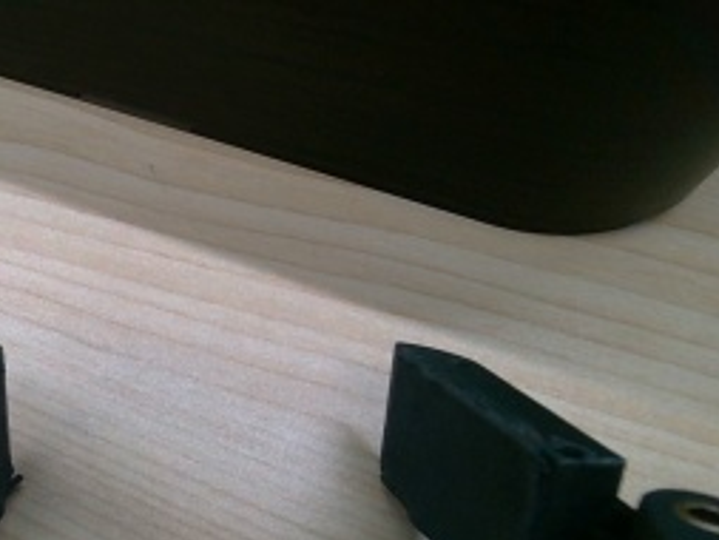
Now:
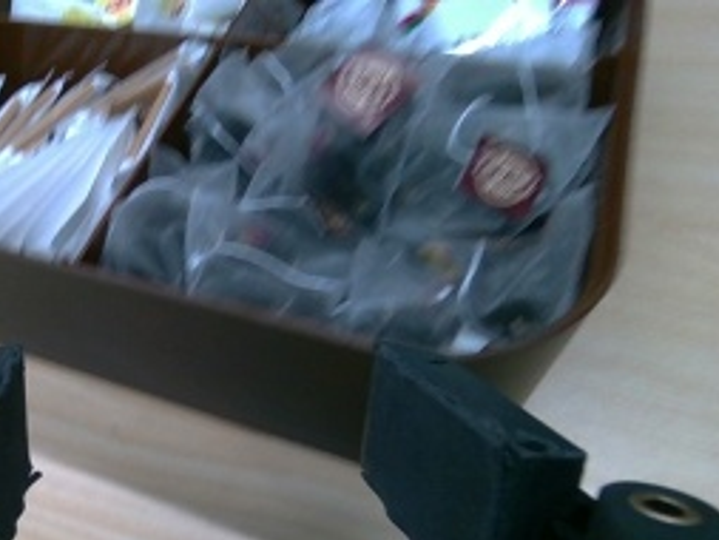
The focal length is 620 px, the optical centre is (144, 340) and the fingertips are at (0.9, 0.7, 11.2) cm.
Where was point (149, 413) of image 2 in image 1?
[202, 154]
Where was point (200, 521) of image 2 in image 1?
[287, 283]
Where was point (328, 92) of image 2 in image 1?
out of view
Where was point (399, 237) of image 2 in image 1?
out of view
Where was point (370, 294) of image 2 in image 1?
out of view
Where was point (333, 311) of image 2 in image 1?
out of view
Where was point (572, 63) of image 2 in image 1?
out of view
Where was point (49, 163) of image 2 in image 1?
out of view
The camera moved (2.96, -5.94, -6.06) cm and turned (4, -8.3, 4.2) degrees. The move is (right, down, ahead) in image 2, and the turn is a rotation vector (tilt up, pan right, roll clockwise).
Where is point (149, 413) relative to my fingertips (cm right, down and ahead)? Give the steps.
Same point in image 1: (202, 154)
Lens distortion: small
Corrected for the turn = (202, 154) rotated by (-4, 8.3, -4.2) degrees = (280, 190)
Parallax in y = 190 - 413 = -223 px
Pixels from centre = 190 - 340 = -150 px
Depth = (focal length * move down - pixels from centre * move ahead) / parallax = (620 * (-5.94) - (-150) * (-6.06)) / (-223) = (-3682.8 - 909) / (-223) = -4591.8 / (-223) = 20.6 cm
Right of the camera = (x - centre x) * depth / focal length = (149 - 144) * 20.6 / 620 = 0.2 cm
Down from the camera = (y - centre y) * depth / focal length = (413 - 340) * 20.6 / 620 = 2.4 cm
From the fingertips = (right, down, depth) - fingertips = (0.2, 2.4, 20.6) - (0.9, 0.7, 11.2) = (-0.7, 1.7, 9.4) cm
Would closing now pinch that exact spot? no
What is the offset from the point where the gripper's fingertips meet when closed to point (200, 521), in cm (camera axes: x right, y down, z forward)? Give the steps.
Same point in image 1: (287, 283)
Lens distortion: small
Corrected for the turn = (287, 283) rotated by (-4, 8.3, -4.2) degrees = (381, 311)
Parallax in y = 311 - 521 = -210 px
Pixels from centre = 311 - 340 = -29 px
Depth = (focal length * move down - pixels from centre * move ahead) / parallax = (620 * (-5.94) - (-29) * (-6.06)) / (-210) = (-3682.8 - 175.74) / (-210) = -3858.54 / (-210) = 18.4 cm
Right of the camera = (x - centre x) * depth / focal length = (200 - 144) * 18.4 / 620 = 1.7 cm
Down from the camera = (y - centre y) * depth / focal length = (521 - 340) * 18.4 / 620 = 5.4 cm
From the fingertips = (right, down, depth) - fingertips = (1.7, 5.4, 18.4) - (0.9, 0.7, 11.2) = (0.8, 4.7, 7.2) cm
Would closing now pinch that exact spot? no
